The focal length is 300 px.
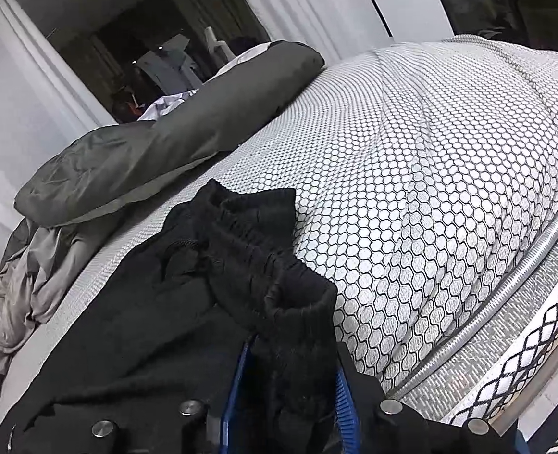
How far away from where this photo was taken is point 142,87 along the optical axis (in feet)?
10.536

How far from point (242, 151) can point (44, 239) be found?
671 millimetres

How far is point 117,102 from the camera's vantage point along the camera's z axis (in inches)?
112.81

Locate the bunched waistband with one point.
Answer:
(269, 260)

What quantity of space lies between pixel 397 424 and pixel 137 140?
25.87 inches

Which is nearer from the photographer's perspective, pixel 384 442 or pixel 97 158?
pixel 384 442

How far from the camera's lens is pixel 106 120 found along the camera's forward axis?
1581 mm

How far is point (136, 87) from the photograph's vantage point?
316.8 cm

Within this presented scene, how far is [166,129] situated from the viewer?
0.563m

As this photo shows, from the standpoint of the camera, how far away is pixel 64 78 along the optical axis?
1.326 meters

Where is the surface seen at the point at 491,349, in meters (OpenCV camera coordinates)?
(0.128, 0.067, 0.135)

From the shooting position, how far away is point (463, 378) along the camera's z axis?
0.133 metres

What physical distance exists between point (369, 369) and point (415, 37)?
6.783 feet

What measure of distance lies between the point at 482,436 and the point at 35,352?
95.5 centimetres

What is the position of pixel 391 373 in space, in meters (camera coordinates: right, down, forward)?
(0.061, 0.077, 0.138)

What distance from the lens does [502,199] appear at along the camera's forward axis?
0.520ft

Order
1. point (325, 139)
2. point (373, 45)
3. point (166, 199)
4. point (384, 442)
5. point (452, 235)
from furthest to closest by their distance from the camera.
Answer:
point (373, 45) → point (166, 199) → point (325, 139) → point (452, 235) → point (384, 442)

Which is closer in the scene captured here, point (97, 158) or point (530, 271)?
point (530, 271)
